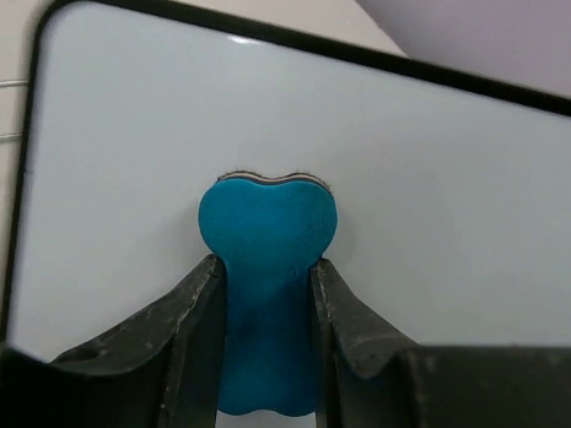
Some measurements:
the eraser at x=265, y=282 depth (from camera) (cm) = 13
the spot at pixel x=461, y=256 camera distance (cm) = 15
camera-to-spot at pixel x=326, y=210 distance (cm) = 13
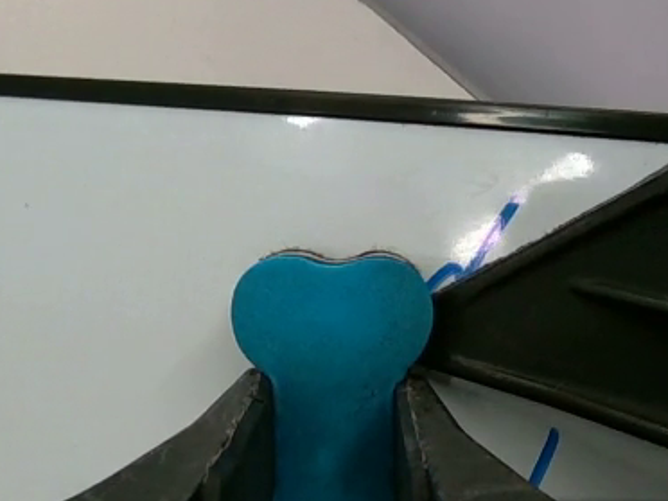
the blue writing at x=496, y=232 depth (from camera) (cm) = 14
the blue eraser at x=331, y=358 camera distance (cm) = 13
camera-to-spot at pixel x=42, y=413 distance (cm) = 18
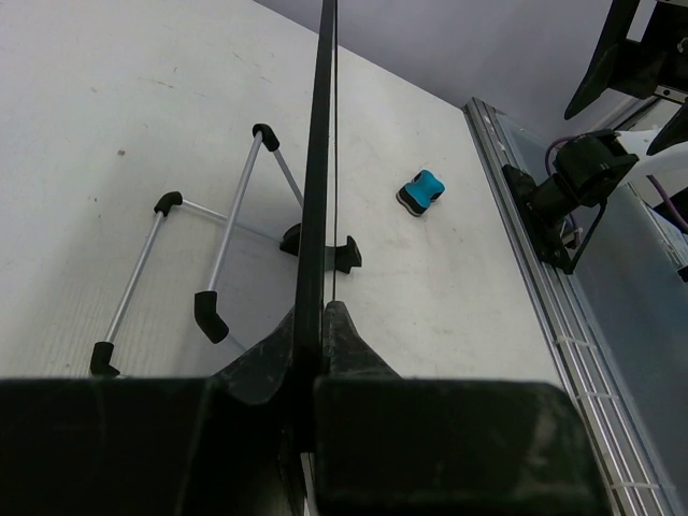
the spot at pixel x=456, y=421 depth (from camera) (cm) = 3
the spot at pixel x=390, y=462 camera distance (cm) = 3
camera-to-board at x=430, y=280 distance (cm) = 45
